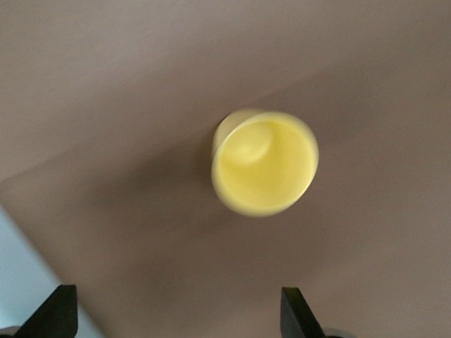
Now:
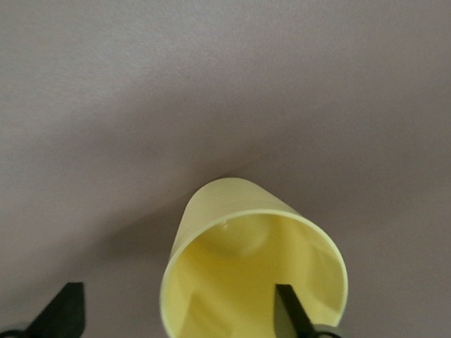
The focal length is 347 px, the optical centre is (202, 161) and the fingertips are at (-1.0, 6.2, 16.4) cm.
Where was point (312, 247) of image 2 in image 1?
[301, 150]
